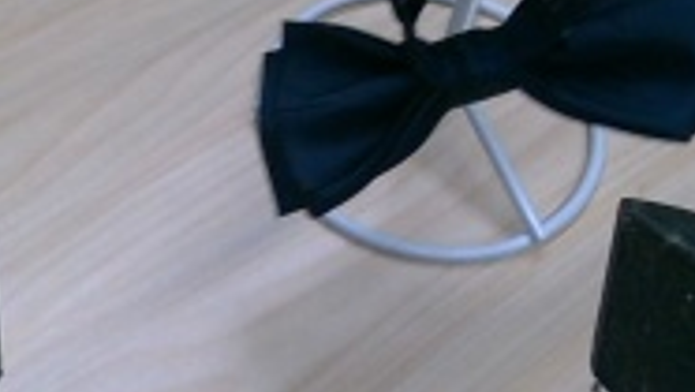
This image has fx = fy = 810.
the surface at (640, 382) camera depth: 10.0 cm
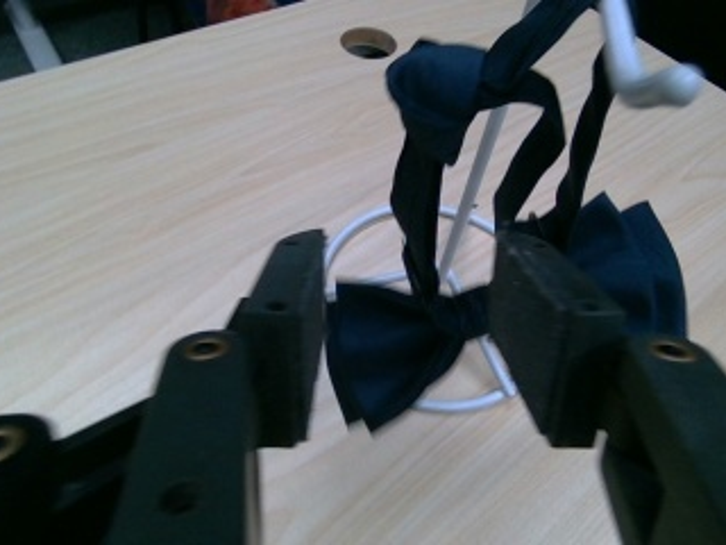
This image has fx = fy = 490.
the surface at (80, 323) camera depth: 25.9 cm
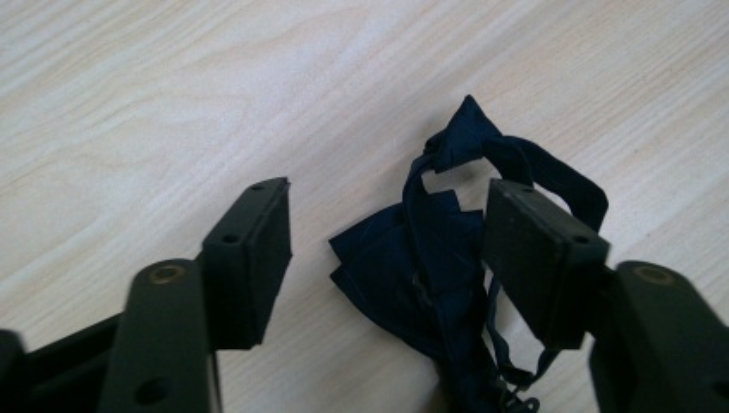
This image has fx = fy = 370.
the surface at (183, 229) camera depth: 13.6 cm
